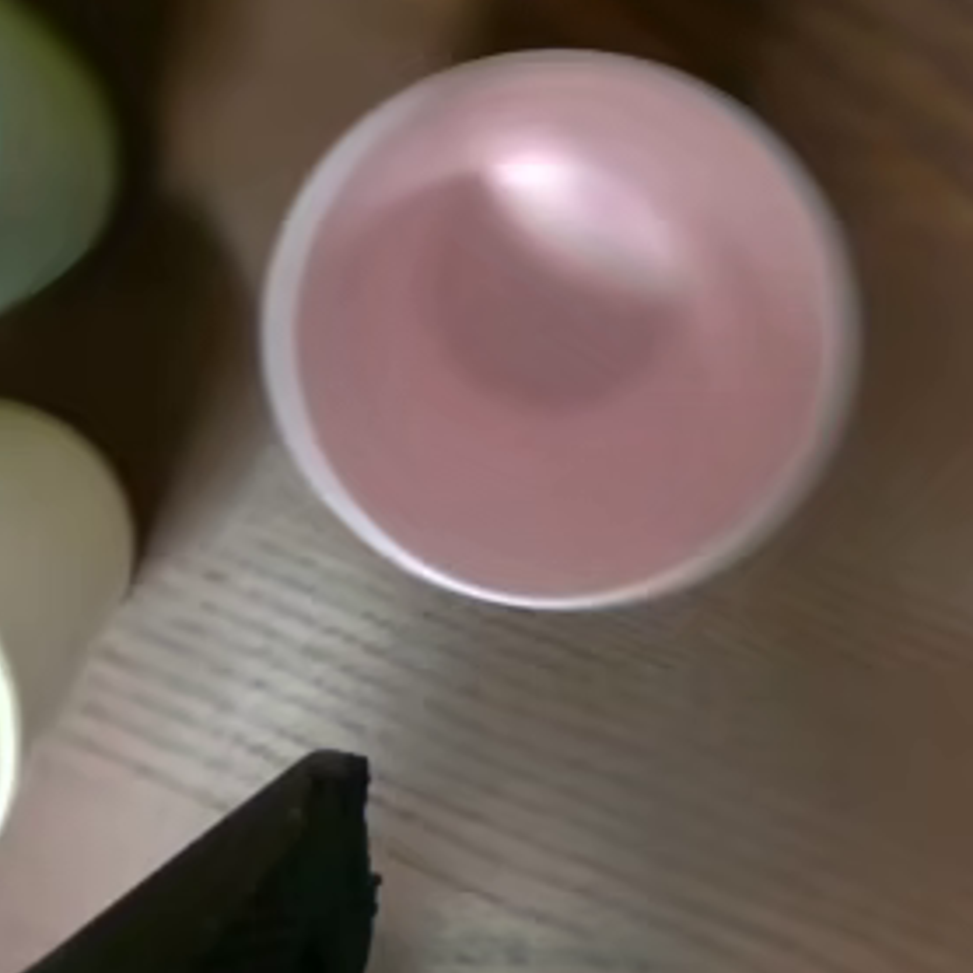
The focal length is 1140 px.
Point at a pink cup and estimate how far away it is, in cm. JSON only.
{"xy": [565, 302], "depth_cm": 23.8}
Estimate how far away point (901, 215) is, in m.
0.24
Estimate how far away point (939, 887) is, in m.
0.27
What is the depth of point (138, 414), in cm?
23.2
